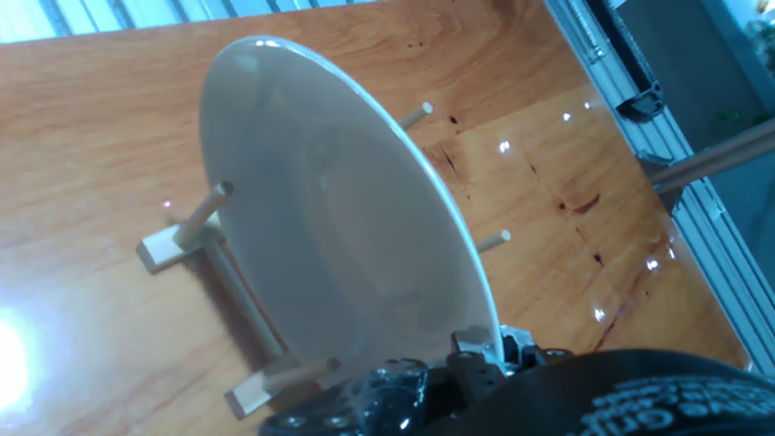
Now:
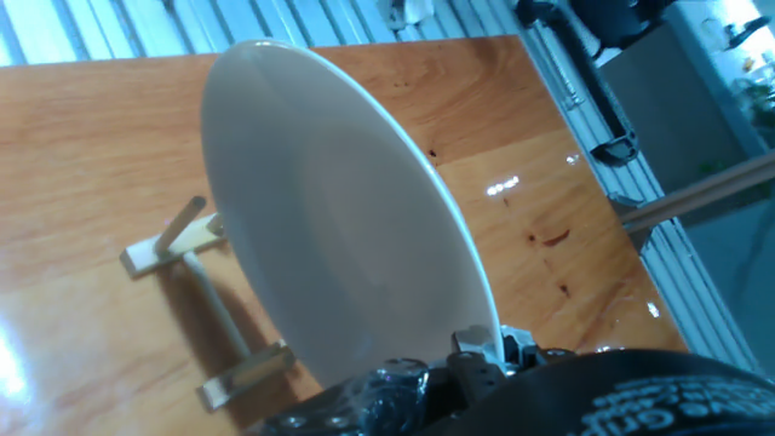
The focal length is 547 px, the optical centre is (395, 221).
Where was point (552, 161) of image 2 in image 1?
[578, 121]
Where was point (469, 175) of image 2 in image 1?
[493, 141]
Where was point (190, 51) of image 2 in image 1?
[183, 19]
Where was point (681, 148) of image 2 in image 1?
[693, 97]
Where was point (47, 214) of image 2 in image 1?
[37, 217]
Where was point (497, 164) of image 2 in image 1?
[522, 127]
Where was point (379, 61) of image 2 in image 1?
[390, 19]
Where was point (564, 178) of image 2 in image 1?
[591, 139]
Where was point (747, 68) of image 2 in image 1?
[761, 9]
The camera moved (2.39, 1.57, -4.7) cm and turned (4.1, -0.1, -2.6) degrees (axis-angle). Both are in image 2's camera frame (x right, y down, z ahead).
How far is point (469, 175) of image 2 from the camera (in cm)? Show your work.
Same point in image 1: (493, 141)
Lens distortion: small
Corrected for the turn = (493, 141) rotated by (-4.1, 0.1, 2.6) degrees = (496, 185)
Parallax in x = 496 - 469 = 27 px
Pixels from centre = 496 - 395 = 101 px
Depth = (focal length * move right - pixels from centre * move ahead) / parallax = (547 * 2.39 - 101 * (-4.7)) / 27 = (1307.33 - (-474.7)) / 27 = 1782.03 / 27 = 66.0 cm
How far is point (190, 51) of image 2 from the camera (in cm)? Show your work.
Same point in image 1: (183, 19)
Lens distortion: small
Corrected for the turn = (183, 19) rotated by (-4.1, 0.1, 2.6) degrees = (197, 53)
Parallax in x = 197 - 190 = 7 px, too small to triangulate
Depth ~ 50.2 cm
